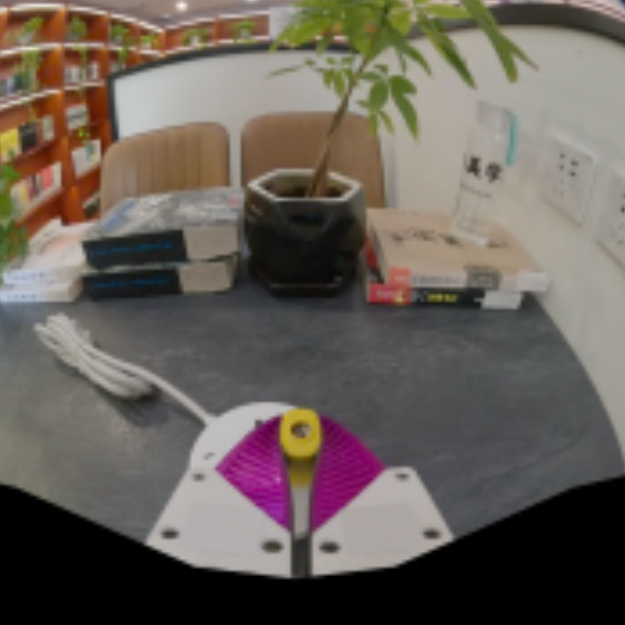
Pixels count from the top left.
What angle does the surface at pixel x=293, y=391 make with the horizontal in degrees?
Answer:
0
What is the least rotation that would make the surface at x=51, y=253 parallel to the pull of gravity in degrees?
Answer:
89
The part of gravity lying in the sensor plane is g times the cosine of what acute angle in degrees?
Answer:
40
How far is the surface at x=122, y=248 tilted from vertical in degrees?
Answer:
5
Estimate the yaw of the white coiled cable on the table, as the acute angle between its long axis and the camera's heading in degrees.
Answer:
72
